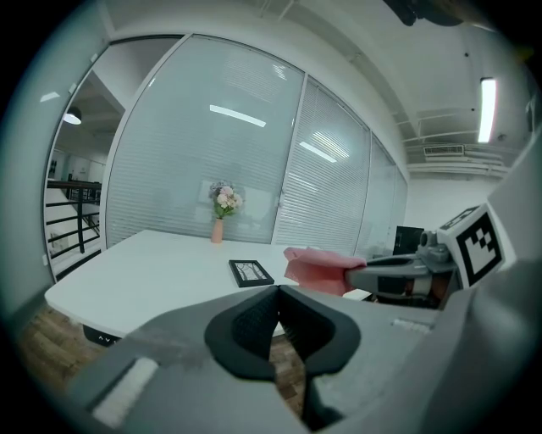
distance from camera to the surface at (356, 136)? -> roughly 111.6 cm
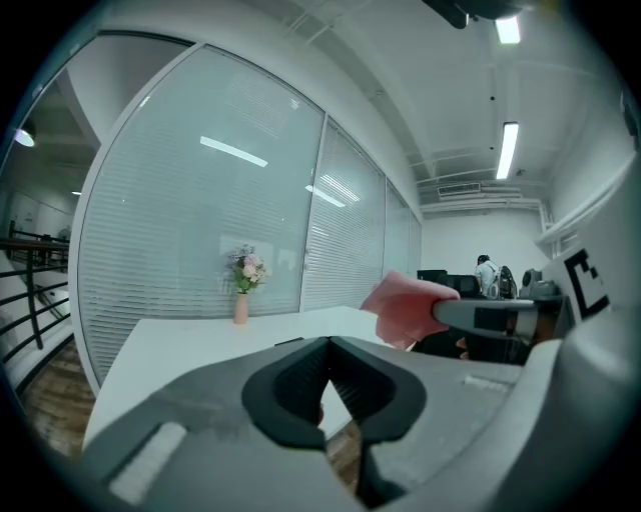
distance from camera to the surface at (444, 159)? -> roughly 216.8 cm
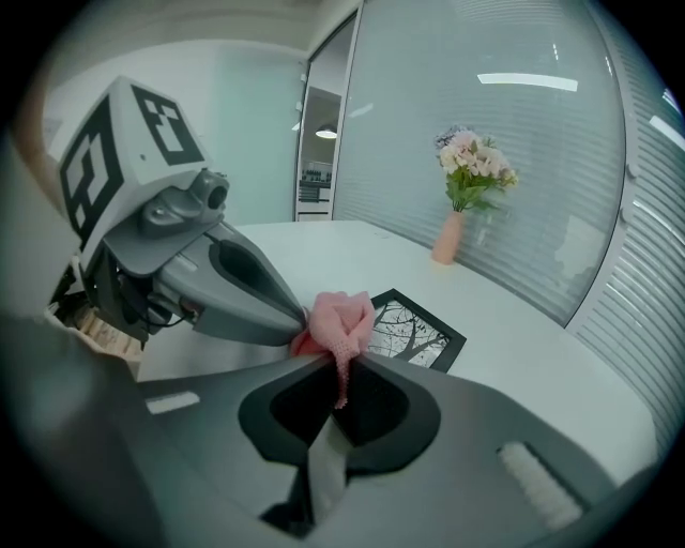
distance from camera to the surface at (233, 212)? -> roughly 137.2 cm
